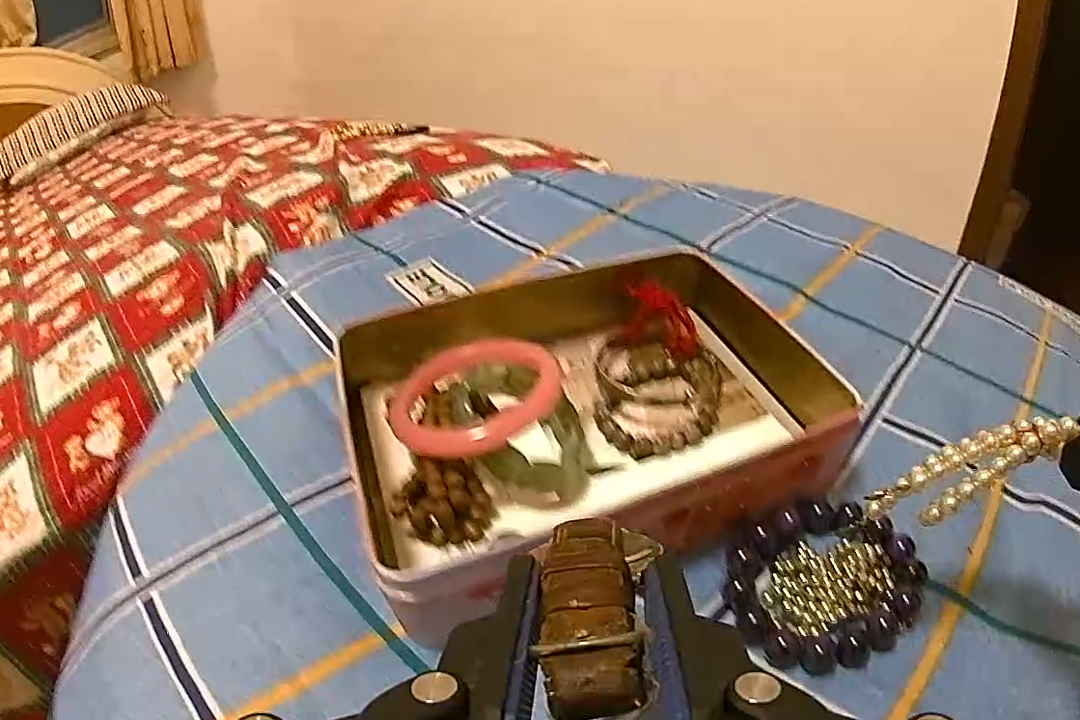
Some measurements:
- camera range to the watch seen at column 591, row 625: 9.9 centimetres.
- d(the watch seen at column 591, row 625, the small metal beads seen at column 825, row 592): 14.4 centimetres.
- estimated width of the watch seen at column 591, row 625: 1.8 centimetres.
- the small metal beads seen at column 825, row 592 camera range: 20.8 centimetres.
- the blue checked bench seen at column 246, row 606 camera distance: 19.7 centimetres.
